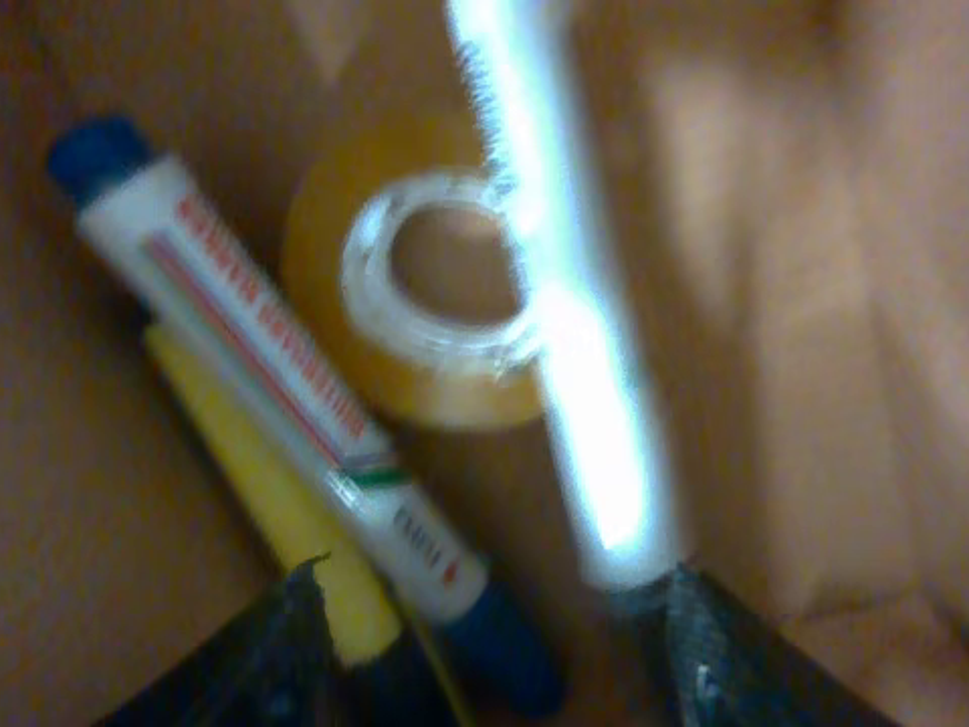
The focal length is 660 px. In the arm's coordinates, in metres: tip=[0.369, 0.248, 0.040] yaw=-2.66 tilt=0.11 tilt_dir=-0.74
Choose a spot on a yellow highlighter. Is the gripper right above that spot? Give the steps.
Yellow highlighter: pixel (394, 683)
Spot straight below the gripper: (512, 458)
Offset right in the image: about -0.023 m
Offset up in the image: about -0.041 m
Image right, in the arm's axes = (cos(yaw), sin(yaw)) = (cos(-2.66), sin(-2.66)) = (-0.886, -0.463)
Image up, in the arm's axes = (-sin(yaw), cos(yaw)) = (0.463, -0.886)
Move = offset right * image right + offset up * image up = -0.023 * (-0.886, -0.463) + (-0.041) * (0.463, -0.886) = (0.001, 0.047) m
New position = tip + move = (0.369, 0.248) + (0.001, 0.047) = (0.370, 0.295) m
Distance to move = sqrt(0.001^2 + 0.047^2) = 0.047 m
Lined up (within 0.02 m)? 0.047 >= 0.02, so no
